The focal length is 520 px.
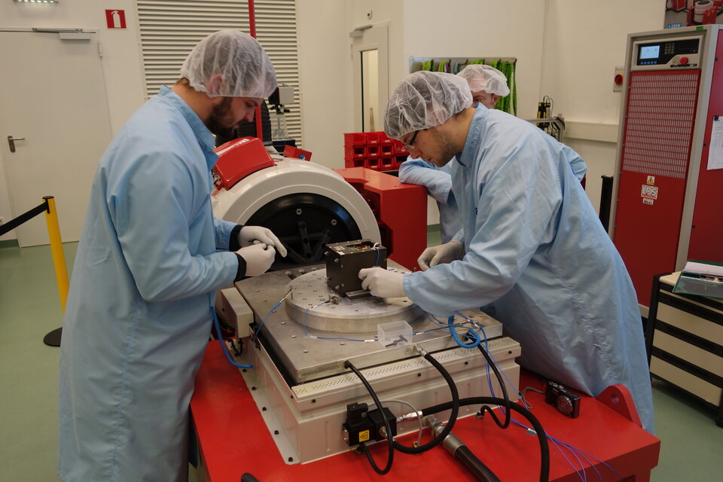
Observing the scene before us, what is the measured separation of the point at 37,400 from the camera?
256 centimetres

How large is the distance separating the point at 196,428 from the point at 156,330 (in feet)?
0.73

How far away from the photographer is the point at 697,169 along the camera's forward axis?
9.06ft

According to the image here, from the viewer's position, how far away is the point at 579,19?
456cm

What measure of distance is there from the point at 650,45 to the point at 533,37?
2.26m

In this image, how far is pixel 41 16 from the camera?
473cm

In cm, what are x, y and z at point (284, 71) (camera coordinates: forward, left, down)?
(559, 82, -181)

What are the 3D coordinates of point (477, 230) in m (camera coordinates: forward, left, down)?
(1.29, -0.28, -0.03)

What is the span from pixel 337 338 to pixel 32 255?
15.9 ft

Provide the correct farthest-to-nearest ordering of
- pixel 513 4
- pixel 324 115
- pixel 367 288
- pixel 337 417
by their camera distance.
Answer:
pixel 324 115, pixel 513 4, pixel 367 288, pixel 337 417

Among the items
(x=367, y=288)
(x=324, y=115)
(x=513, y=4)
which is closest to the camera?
(x=367, y=288)

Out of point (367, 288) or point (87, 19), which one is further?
point (87, 19)

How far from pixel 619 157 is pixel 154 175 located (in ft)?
9.62

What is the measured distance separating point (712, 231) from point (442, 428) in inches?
104

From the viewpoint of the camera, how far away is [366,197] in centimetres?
211

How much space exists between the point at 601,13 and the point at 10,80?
5.21 metres

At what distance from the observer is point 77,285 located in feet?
3.81

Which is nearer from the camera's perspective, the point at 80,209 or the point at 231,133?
the point at 231,133

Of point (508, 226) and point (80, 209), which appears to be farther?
point (80, 209)

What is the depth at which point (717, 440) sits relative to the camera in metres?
2.14

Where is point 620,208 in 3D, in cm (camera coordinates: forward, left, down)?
(320, -158, -20)

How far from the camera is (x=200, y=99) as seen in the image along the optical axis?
3.96ft

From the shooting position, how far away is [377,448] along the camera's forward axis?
102 centimetres
